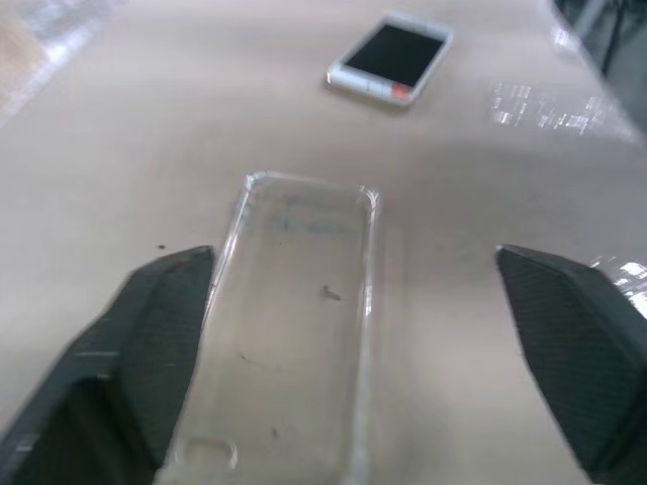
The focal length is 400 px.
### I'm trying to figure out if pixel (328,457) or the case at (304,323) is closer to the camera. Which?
Pixel (328,457) is nearer the lens.

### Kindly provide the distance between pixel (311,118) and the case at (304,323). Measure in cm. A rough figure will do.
Close to 13 cm.

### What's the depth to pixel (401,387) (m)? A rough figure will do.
Close to 0.13 m.

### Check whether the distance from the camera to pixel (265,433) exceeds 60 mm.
yes

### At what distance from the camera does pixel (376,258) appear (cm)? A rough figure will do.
16 cm from the camera.

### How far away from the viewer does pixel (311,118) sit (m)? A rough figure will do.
It's 0.23 m away.

